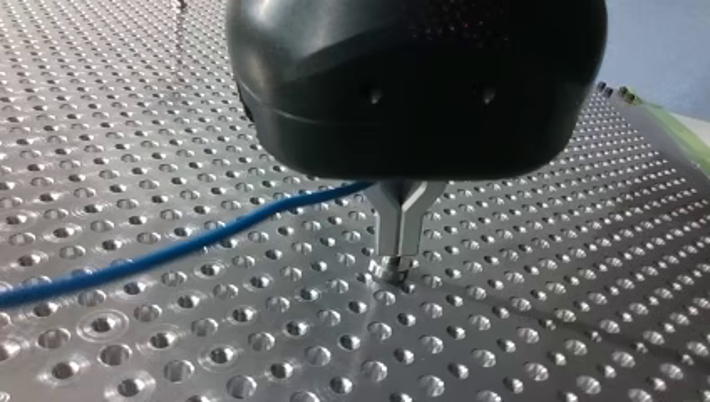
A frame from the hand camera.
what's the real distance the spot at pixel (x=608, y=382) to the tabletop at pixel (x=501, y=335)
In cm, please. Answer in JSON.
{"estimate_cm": 4.2}
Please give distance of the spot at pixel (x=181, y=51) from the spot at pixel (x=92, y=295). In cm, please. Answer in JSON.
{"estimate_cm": 31.8}
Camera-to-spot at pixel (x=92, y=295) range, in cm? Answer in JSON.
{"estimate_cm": 17.7}
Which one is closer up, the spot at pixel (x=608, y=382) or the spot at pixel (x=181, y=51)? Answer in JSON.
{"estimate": "spot at pixel (x=608, y=382)"}
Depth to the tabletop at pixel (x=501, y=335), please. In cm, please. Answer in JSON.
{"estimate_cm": 20.5}
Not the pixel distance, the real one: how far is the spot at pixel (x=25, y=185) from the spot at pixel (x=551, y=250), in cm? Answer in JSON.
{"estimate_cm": 25.6}
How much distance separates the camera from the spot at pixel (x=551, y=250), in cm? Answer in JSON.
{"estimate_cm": 27.3}
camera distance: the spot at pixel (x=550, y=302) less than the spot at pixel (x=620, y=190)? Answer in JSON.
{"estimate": true}
